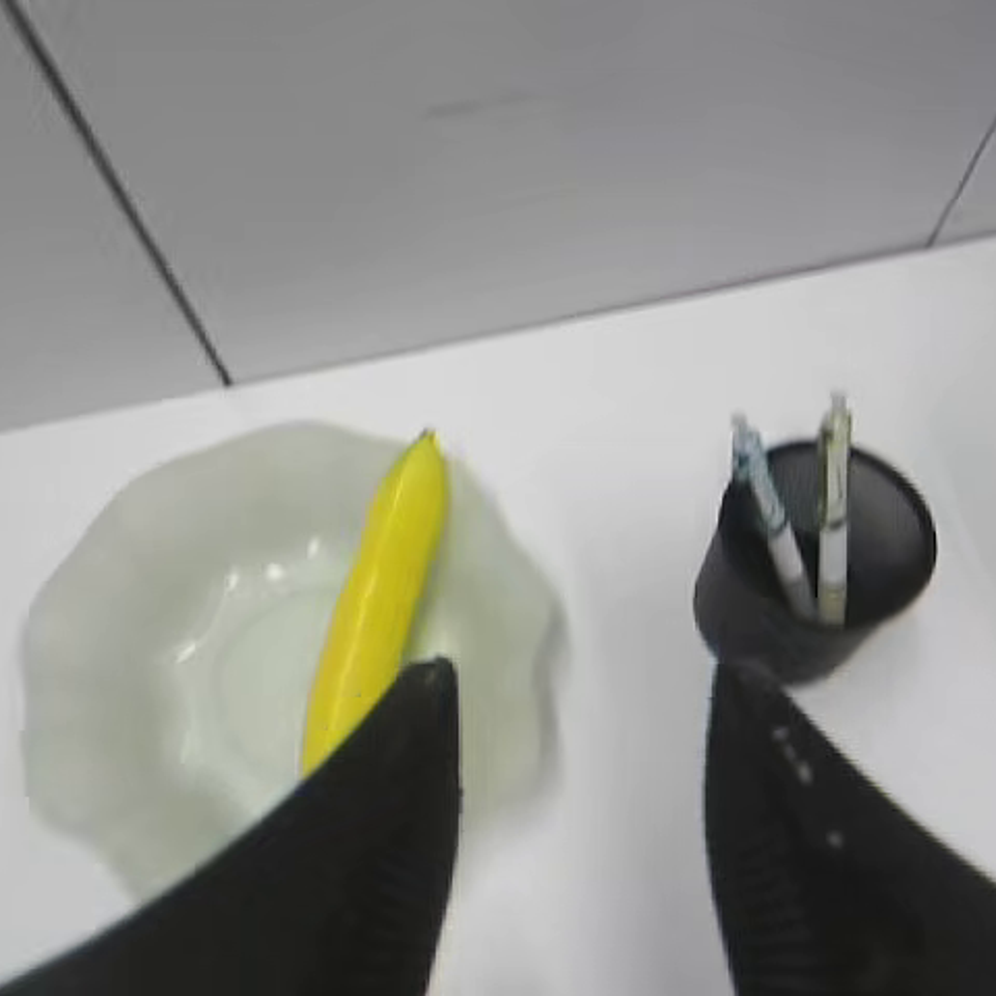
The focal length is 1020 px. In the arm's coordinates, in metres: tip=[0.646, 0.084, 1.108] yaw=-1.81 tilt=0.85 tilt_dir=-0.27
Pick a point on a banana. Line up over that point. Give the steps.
Banana: pixel (380, 590)
Spot straight below the gripper: (545, 929)
Gap right in the image: about -0.071 m
Gap up in the image: about 0.125 m
Image right, in the arm's axes = (cos(yaw), sin(yaw)) = (cos(-1.81), sin(-1.81)) = (-0.237, -0.972)
Image up, in the arm's axes = (-sin(yaw), cos(yaw)) = (0.972, -0.237)
Move = gap right * image right + gap up * image up = -0.071 * (-0.237, -0.972) + 0.125 * (0.972, -0.237) = (0.138, 0.039) m
Goal = tip + move = (0.646, 0.084) + (0.138, 0.039) = (0.784, 0.123) m
Length of the move = sqrt(0.138^2 + 0.039^2) = 0.143 m
Lined up before the move (within 0.02 m)? 0.143 >= 0.02, so no
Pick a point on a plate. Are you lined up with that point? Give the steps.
Plate: pixel (125, 685)
Spot straight below the gripper: (545, 929)
Gap right in the image: about -0.183 m
Gap up in the image: about 0.094 m
Image right, in the arm's axes = (cos(yaw), sin(yaw)) = (cos(-1.81), sin(-1.81)) = (-0.237, -0.972)
Image up, in the arm's axes = (-sin(yaw), cos(yaw)) = (0.972, -0.237)
Move = gap right * image right + gap up * image up = -0.183 * (-0.237, -0.972) + 0.094 * (0.972, -0.237) = (0.135, 0.156) m
Goal = tip + move = (0.646, 0.084) + (0.135, 0.156) = (0.781, 0.240) m
Length of the move = sqrt(0.135^2 + 0.156^2) = 0.206 m
Lined up (within 0.02 m)? 0.206 >= 0.02, so no
